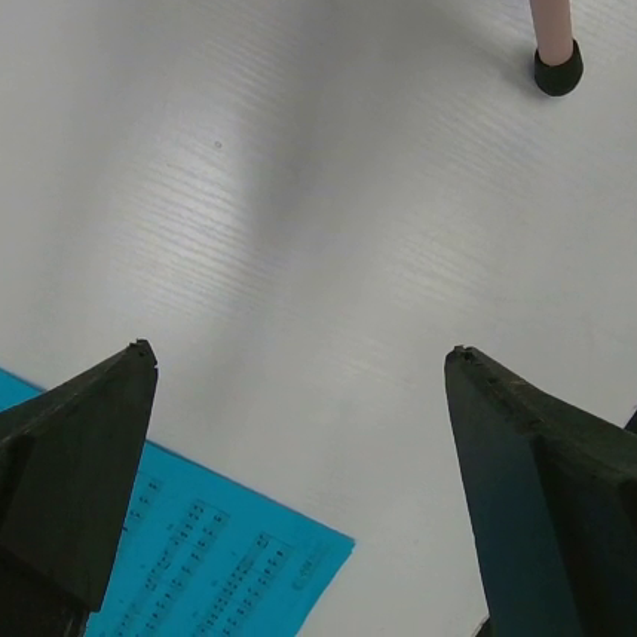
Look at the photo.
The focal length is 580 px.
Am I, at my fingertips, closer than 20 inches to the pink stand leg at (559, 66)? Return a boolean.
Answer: true
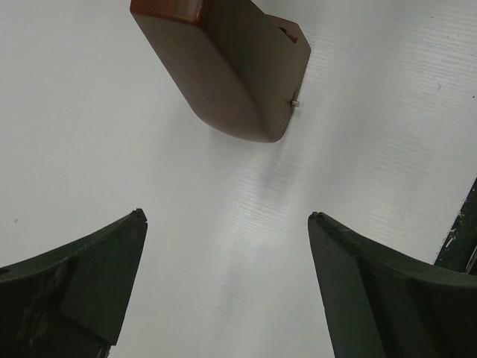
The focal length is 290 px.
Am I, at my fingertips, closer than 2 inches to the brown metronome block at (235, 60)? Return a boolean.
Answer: false
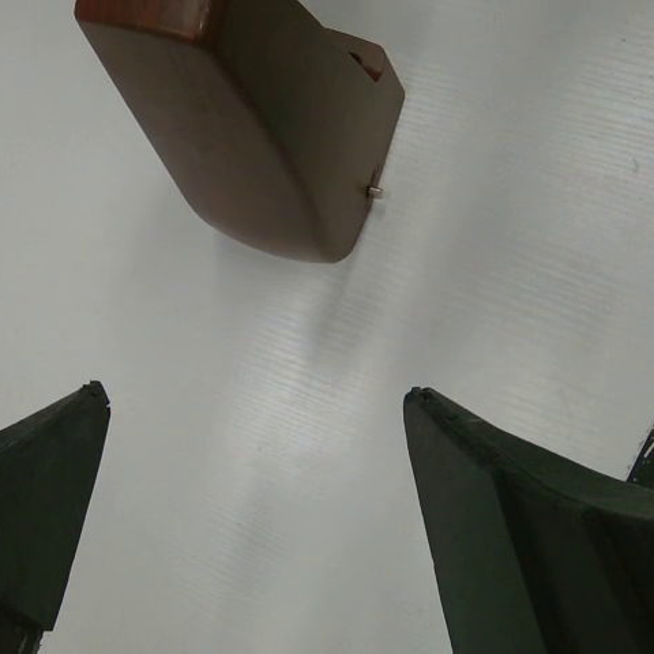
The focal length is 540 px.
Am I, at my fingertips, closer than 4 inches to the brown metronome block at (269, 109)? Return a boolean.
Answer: true
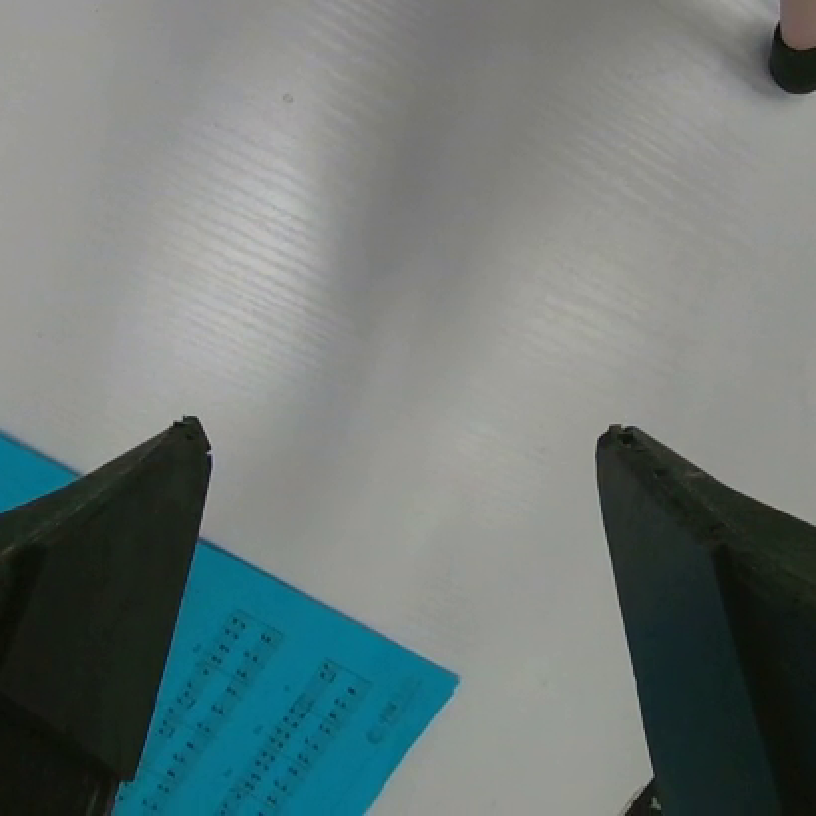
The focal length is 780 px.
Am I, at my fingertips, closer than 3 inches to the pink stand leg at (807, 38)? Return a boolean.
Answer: false
